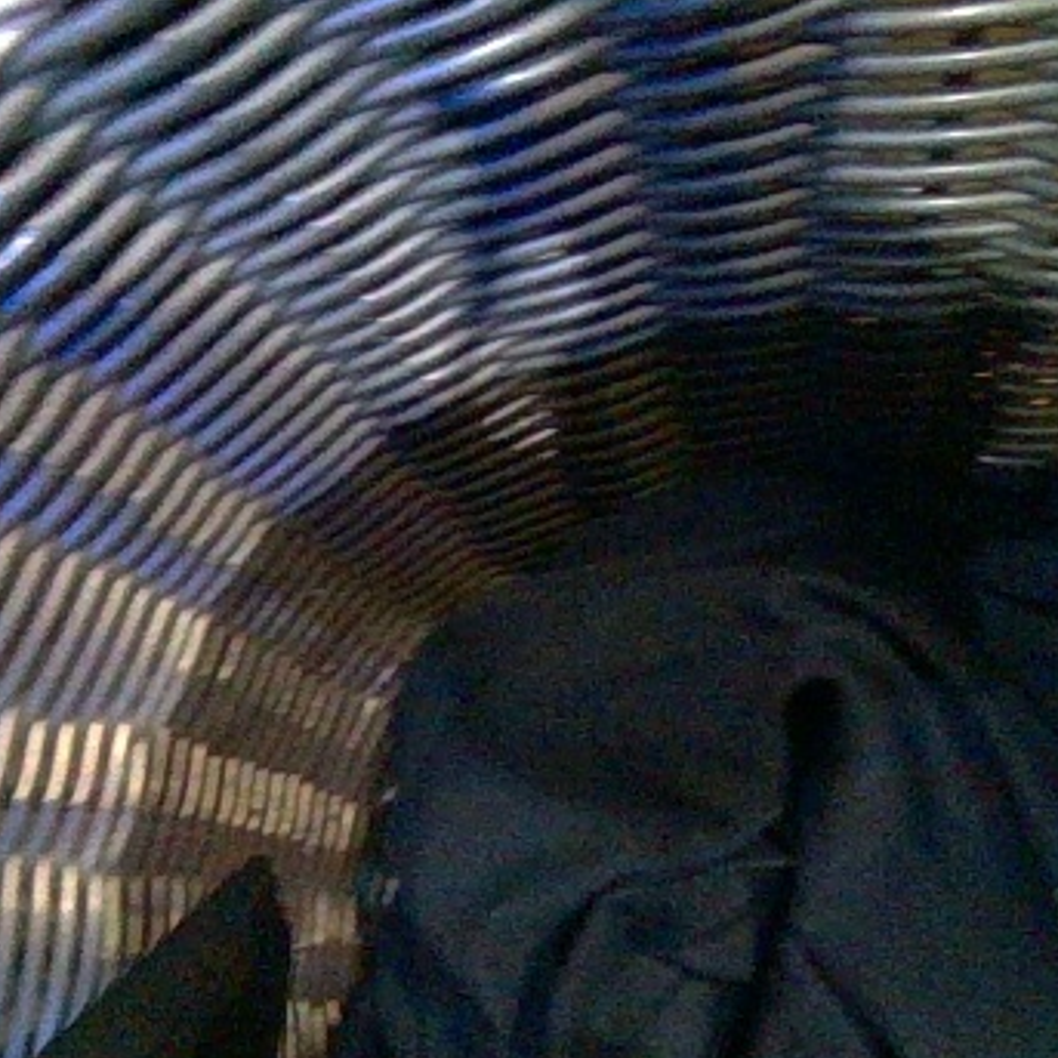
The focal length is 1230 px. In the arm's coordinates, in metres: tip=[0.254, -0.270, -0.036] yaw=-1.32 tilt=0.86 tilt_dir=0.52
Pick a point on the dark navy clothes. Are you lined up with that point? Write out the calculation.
Dark navy clothes: pixel (855, 902)
Where the gripper would land if it went straight down: (803, 939)
Offset right in the image ≈ 0.010 m
Offset up in the image ≈ 0.007 m
Image right, in the arm's axes = (cos(yaw), sin(yaw)) = (cos(-1.32), sin(-1.32)) = (0.248, -0.969)
Image up, in the arm's axes = (-sin(yaw), cos(yaw)) = (0.969, 0.248)
Move = offset right * image right + offset up * image up = 0.010 * (0.248, -0.969) + 0.007 * (0.969, 0.248) = (0.009, -0.008) m
New position = tip + move = (0.254, -0.270) + (0.009, -0.008) = (0.263, -0.278) m
Length of the move = sqrt(0.009^2 + (-0.008)^2) = 0.012 m
Lined up (within 0.02 m)? 0.012 < 0.02, so yes
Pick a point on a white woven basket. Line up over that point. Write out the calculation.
White woven basket: pixel (26, 467)
Where the gripper would land if it went straight down: (803, 939)
Offset right in the image ≈ -0.114 m
Offset up in the image ≈ 0.070 m
Image right, in the arm's axes = (cos(yaw), sin(yaw)) = (cos(-1.32), sin(-1.32)) = (0.248, -0.969)
Image up, in the arm's axes = (-sin(yaw), cos(yaw)) = (0.969, 0.248)
Move = offset right * image right + offset up * image up = -0.114 * (0.248, -0.969) + 0.070 * (0.969, 0.248) = (0.040, 0.128) m
New position = tip + move = (0.254, -0.270) + (0.040, 0.128) = (0.294, -0.142) m
Length of the move = sqrt(0.040^2 + 0.128^2) = 0.134 m
Already lined up (within 0.02 m)? 0.134 >= 0.02, so no
